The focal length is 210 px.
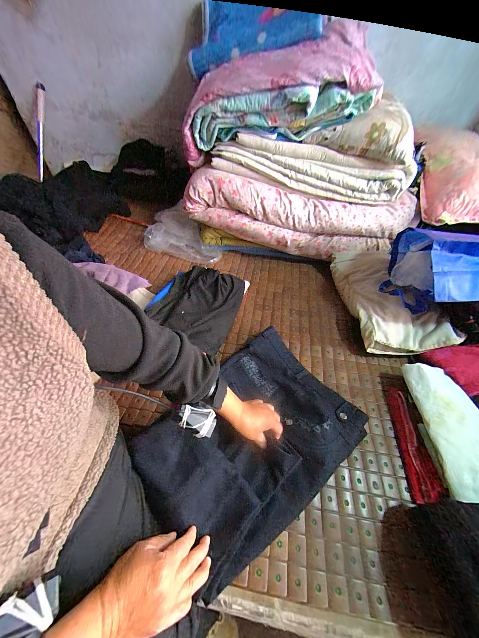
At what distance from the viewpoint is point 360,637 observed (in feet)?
1.027

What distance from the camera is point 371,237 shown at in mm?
806

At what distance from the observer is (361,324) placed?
24.46 inches

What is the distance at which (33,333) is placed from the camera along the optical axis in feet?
0.480

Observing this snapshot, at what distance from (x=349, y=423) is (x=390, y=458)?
114mm

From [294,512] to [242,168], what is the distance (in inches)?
36.27

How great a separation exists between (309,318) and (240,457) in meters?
0.472

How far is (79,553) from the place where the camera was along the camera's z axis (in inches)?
11.42

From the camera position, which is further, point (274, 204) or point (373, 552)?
point (274, 204)

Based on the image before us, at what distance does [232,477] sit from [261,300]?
1.764ft

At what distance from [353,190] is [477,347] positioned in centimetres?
58.0

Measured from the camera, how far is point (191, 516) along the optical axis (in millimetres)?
352

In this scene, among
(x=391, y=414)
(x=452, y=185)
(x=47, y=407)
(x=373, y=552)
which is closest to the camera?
(x=47, y=407)

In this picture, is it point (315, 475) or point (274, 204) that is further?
point (274, 204)

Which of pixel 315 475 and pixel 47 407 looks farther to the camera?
pixel 315 475

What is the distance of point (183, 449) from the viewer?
1.350ft

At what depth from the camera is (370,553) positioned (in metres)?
0.366

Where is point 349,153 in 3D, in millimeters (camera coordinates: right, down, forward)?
(349, -525, 680)

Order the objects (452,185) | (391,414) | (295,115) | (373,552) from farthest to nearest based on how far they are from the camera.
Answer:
(452,185)
(295,115)
(391,414)
(373,552)

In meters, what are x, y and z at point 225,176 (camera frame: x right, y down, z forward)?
(-0.047, -0.496, 0.744)

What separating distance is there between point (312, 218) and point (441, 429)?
69.3 cm

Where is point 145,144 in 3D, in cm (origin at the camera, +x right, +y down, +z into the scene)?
(-53.0, -98.4, 121.1)

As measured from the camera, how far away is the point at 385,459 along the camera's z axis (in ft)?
1.506
